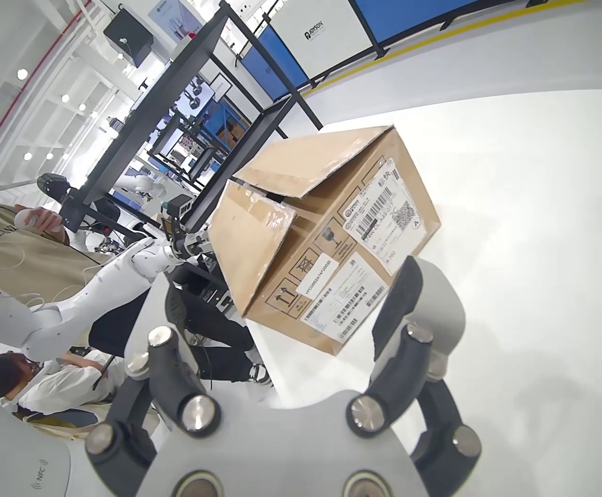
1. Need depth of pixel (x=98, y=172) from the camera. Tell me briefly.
I'd say 66.1 cm.
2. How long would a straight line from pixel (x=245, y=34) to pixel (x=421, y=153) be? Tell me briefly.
Best guess: 76.6 cm.
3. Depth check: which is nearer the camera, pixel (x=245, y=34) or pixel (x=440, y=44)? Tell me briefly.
The nearer one is pixel (x=245, y=34).
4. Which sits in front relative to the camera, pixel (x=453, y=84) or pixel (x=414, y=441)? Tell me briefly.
Closer: pixel (x=414, y=441)
